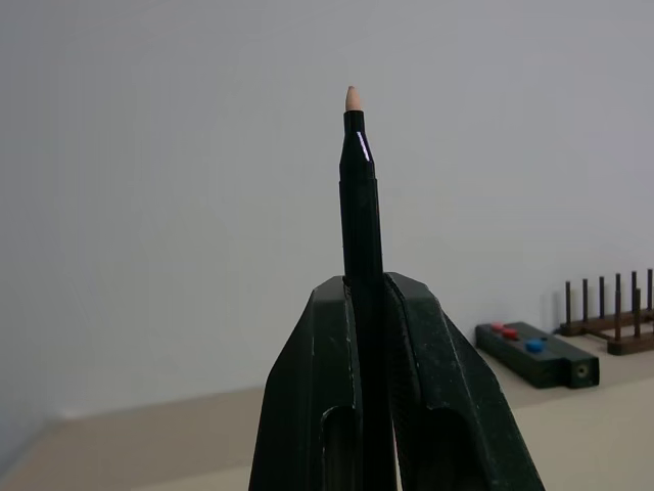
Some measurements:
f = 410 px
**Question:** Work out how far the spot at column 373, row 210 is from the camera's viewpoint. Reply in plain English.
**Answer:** The depth is 98 millimeters.

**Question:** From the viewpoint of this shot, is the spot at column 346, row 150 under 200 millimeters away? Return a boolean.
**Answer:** true

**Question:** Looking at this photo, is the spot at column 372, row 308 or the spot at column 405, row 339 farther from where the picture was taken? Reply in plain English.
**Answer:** I think the spot at column 372, row 308.

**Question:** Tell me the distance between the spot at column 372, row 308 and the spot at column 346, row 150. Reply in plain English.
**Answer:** About 39 millimeters, straight-line.

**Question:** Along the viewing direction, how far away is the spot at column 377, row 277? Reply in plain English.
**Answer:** Approximately 95 millimeters.

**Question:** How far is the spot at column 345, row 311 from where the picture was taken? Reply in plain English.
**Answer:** Looks like 77 millimeters.

